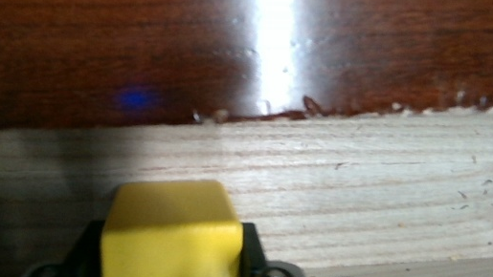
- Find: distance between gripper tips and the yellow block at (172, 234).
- 40 millimetres
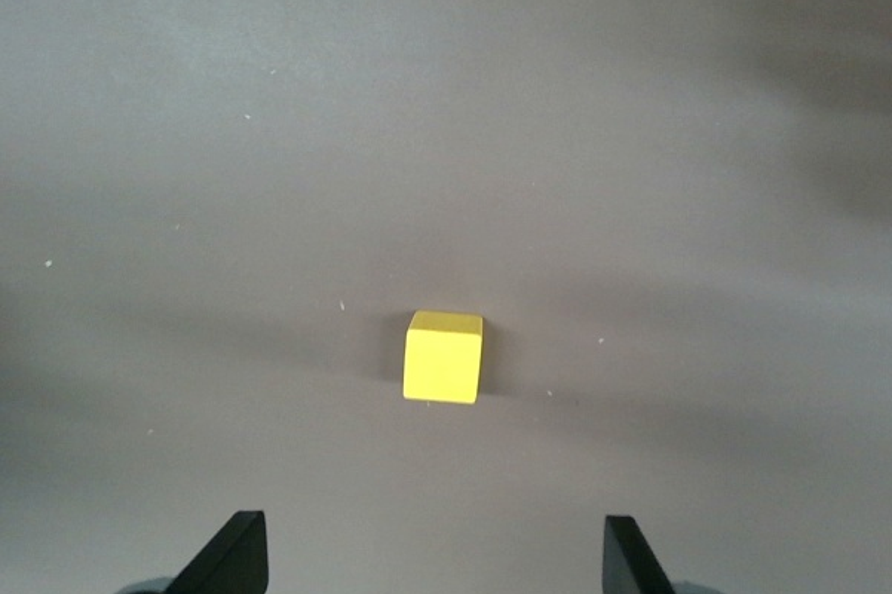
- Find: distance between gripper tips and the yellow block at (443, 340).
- 222 millimetres
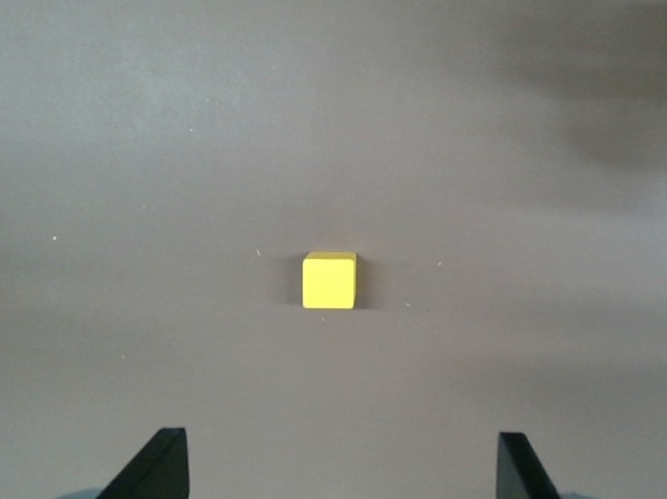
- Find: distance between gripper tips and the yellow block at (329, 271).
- 357 millimetres
